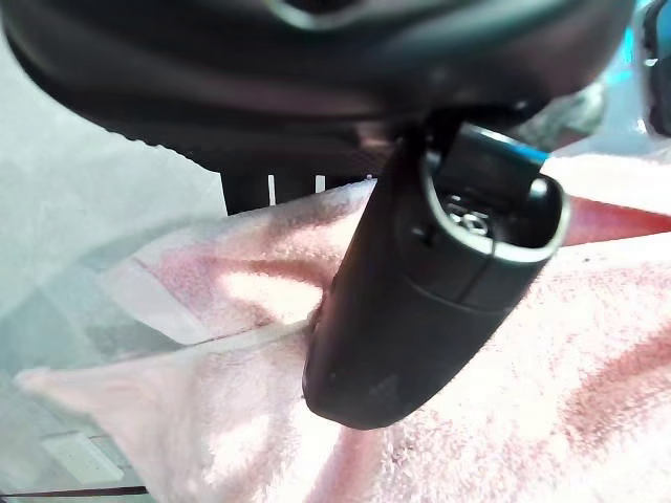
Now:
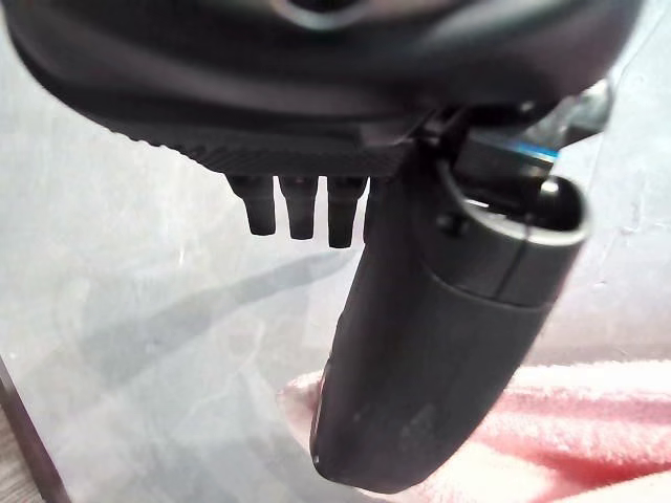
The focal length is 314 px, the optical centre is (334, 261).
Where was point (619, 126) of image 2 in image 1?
out of view
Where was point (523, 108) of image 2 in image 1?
on the gripper
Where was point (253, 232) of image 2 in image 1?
moved
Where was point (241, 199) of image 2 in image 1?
moved
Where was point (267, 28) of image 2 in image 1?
on the gripper
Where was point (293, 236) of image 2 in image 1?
moved
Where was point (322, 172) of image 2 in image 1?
on the gripper
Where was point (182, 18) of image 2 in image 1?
on the gripper
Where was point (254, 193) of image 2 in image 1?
on the gripper
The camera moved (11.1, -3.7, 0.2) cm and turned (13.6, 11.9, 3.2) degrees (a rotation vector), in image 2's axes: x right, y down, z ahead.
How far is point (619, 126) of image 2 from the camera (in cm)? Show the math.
In image 1: out of view, so can't triangulate
Depth by eye ≈ 33.2 cm
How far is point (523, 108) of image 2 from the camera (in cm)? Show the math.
In image 1: it moves with the camera, so can't triangulate
Depth by eye ≈ 5.1 cm
